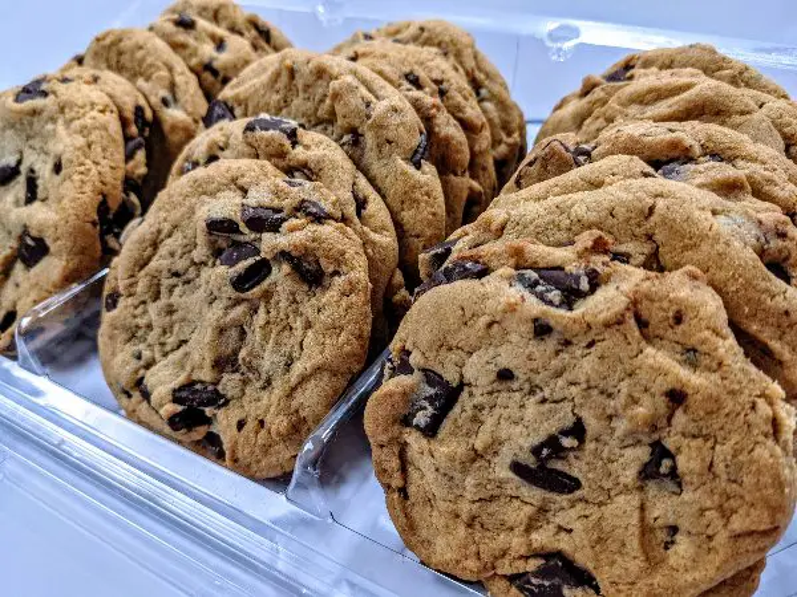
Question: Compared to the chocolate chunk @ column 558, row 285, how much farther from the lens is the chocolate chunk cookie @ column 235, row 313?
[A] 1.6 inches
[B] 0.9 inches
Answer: [A]

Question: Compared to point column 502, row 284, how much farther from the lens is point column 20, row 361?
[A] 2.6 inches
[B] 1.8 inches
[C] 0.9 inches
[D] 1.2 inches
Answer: [A]

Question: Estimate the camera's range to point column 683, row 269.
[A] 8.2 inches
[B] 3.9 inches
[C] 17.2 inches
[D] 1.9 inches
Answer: [A]

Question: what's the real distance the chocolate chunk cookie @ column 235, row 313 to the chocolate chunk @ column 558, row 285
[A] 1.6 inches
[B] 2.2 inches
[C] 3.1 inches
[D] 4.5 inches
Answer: [C]

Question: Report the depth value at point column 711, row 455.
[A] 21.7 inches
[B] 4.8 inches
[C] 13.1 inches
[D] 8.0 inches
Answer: [D]

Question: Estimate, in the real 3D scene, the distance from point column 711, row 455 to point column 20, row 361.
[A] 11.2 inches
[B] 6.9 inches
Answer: [B]

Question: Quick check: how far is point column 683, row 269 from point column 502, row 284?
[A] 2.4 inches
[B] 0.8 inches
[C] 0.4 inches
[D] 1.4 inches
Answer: [D]

